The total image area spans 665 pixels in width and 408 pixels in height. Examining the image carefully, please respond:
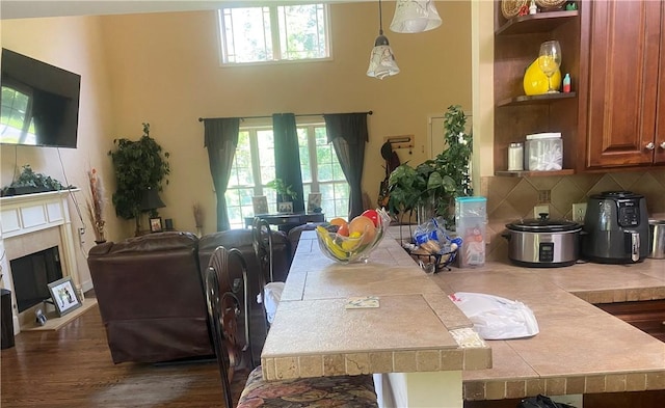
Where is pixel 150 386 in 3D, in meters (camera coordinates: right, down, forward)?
(-1.19, 1.19, 2.48)

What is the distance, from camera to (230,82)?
244 inches

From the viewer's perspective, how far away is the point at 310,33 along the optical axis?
6.22 meters

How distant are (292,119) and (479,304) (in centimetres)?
531

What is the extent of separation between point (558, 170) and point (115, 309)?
2.79m

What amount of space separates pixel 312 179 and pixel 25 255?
12.7ft

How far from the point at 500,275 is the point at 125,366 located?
2624 millimetres

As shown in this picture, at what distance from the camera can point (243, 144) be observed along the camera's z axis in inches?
248

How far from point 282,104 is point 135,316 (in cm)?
437

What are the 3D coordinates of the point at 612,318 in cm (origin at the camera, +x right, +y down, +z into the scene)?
(89, 37, 122)

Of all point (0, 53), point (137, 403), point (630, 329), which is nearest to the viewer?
point (630, 329)

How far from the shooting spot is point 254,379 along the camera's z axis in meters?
1.29

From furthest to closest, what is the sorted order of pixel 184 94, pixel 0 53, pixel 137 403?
pixel 184 94 > pixel 0 53 > pixel 137 403

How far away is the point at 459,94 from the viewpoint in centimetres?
627

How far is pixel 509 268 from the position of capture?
1843mm

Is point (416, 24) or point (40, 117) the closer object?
point (416, 24)

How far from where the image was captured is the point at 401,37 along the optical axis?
19.9ft

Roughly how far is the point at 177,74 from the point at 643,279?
21.1 ft

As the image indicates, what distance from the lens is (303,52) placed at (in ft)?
20.5

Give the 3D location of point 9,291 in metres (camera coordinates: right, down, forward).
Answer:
(-2.76, 0.75, 3.26)

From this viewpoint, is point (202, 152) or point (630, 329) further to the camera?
point (202, 152)

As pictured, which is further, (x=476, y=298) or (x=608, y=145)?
(x=608, y=145)

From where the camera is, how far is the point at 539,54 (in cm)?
175
